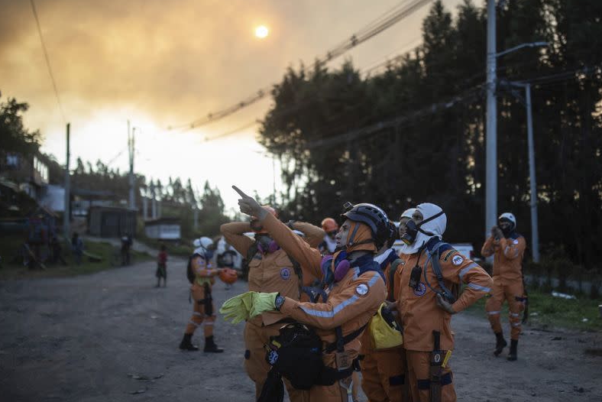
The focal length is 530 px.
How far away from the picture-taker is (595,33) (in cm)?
2310

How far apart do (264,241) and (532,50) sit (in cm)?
2650

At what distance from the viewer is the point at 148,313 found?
47.0 ft

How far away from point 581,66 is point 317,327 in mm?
25818

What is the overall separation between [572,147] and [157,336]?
72.4 ft

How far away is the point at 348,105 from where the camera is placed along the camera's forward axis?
137 ft

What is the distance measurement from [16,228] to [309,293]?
3956 centimetres

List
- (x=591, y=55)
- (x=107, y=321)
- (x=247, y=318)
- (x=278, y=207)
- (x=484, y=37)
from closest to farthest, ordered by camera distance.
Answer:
(x=247, y=318)
(x=107, y=321)
(x=591, y=55)
(x=484, y=37)
(x=278, y=207)

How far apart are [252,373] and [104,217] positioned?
2192 inches

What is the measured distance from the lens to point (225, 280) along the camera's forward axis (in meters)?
8.75

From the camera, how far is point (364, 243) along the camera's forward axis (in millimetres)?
3804

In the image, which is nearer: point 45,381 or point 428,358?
point 428,358

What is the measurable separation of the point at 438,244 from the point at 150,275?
81.9ft

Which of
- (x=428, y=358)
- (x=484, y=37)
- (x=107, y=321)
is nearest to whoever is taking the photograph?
(x=428, y=358)

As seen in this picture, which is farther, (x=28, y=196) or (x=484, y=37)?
(x=28, y=196)

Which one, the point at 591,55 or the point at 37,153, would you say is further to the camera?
the point at 37,153

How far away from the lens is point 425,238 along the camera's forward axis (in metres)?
4.95

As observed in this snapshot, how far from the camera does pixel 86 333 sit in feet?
37.1

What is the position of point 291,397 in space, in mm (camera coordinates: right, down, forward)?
(-70, 1455, 3929)

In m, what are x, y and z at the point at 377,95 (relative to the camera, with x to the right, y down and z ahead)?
(5.86, -8.07, 40.44)

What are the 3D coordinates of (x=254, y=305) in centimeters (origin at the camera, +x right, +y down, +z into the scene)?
(-29, 66, 334)

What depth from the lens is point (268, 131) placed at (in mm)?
45979

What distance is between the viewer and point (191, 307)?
15.7m
